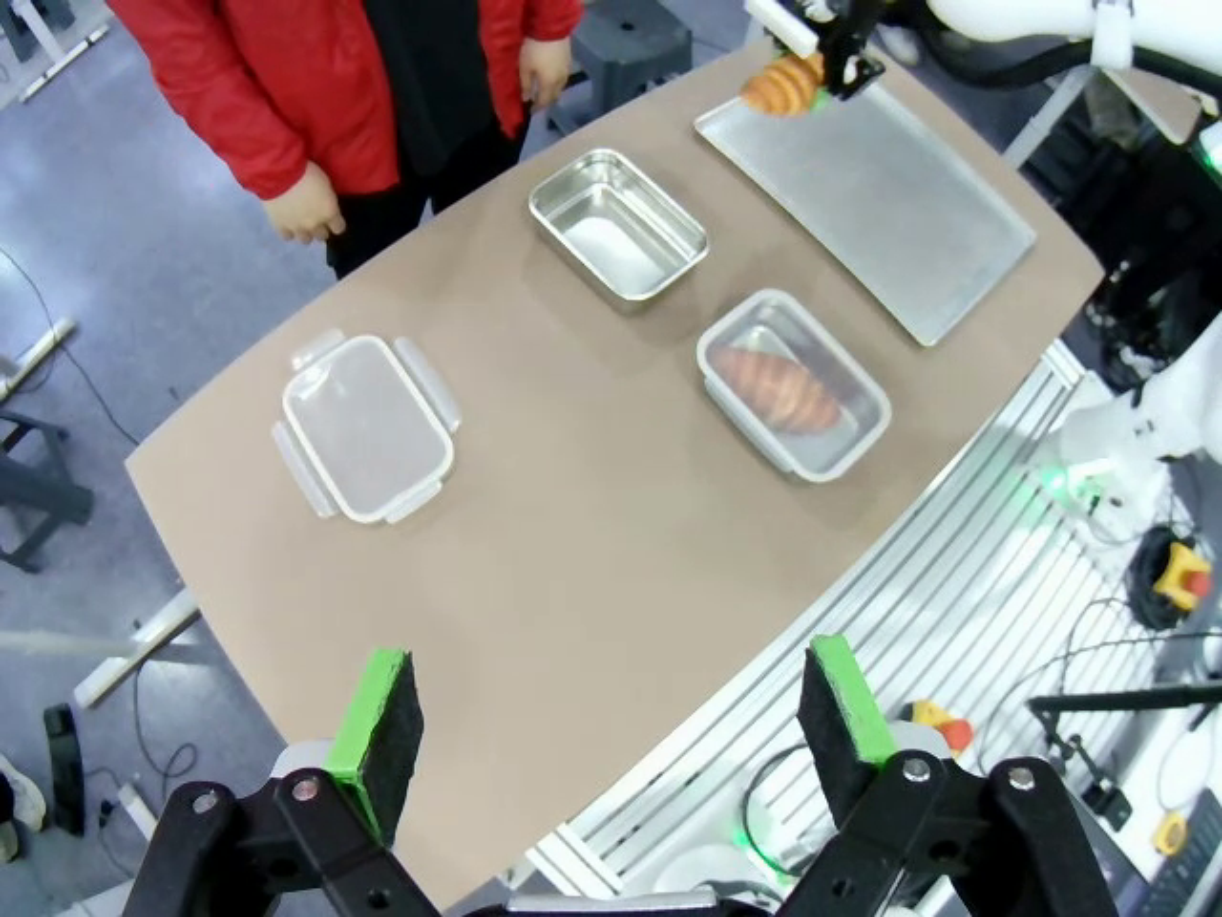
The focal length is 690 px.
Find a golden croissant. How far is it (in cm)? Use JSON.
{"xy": [774, 386], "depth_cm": 71.7}
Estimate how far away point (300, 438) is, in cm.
67.0
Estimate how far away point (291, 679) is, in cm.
61.3
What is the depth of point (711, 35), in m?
2.035
